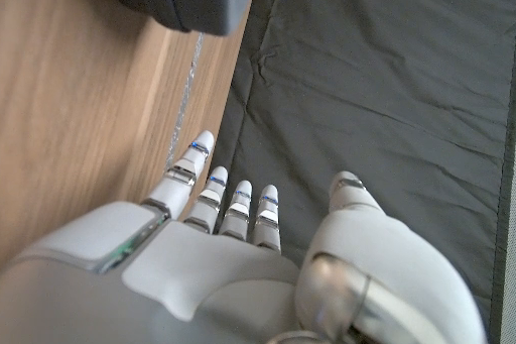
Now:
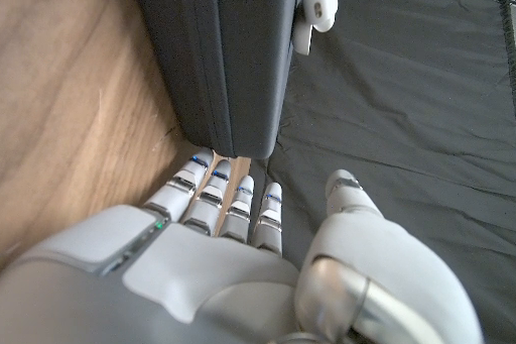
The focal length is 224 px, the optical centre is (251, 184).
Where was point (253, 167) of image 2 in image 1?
[230, 102]
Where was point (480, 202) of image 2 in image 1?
[460, 159]
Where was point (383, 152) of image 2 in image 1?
[374, 98]
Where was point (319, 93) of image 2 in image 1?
[313, 21]
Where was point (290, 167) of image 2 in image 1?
[272, 106]
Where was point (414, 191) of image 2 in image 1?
[399, 142]
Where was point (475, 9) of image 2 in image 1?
out of view
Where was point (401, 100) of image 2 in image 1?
[401, 41]
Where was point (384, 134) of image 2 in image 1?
[378, 78]
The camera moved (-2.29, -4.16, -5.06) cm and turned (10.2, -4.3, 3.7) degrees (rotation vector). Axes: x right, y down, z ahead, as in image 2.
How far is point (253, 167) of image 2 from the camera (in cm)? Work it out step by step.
Same point in image 1: (230, 102)
Lens distortion: small, but non-square pixels can throw off triangulation
Depth by eye ≈ 64.2 cm
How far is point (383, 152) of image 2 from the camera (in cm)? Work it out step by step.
Same point in image 1: (374, 98)
Lens distortion: small, but non-square pixels can throw off triangulation
Depth by eye ≈ 66.1 cm
